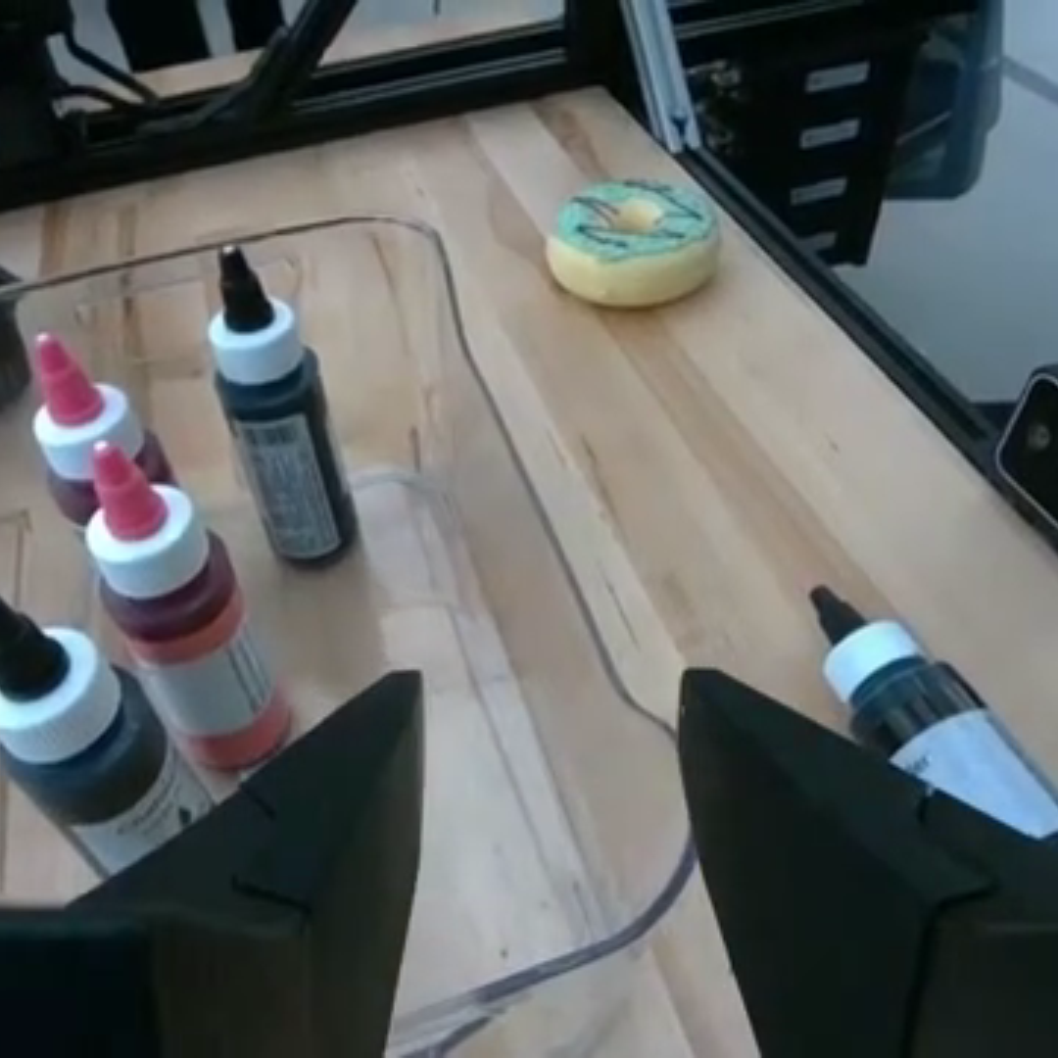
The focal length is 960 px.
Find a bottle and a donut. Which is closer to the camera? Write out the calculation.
Bottle: at (271, 392), depth ≈ 29.8 cm
Donut: at (636, 230), depth ≈ 45.0 cm
Compare the depths: 29.8 < 45.0
Closer to the camera: bottle
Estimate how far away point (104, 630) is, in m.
0.344
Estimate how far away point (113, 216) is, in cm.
55.6
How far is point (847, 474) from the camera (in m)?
0.366
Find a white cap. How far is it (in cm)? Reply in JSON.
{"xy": [48, 724], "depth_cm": 20.4}
